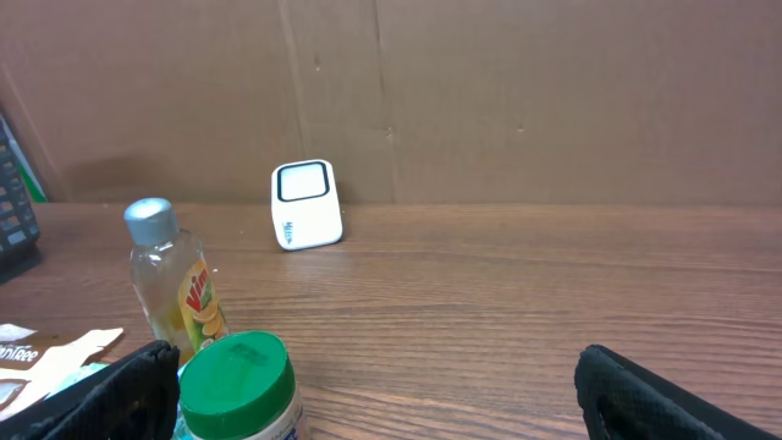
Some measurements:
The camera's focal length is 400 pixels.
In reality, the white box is 0.089 meters wide.
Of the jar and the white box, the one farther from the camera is the white box.
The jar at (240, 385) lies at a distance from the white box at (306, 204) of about 0.325 meters.
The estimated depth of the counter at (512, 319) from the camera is 0.374 meters.
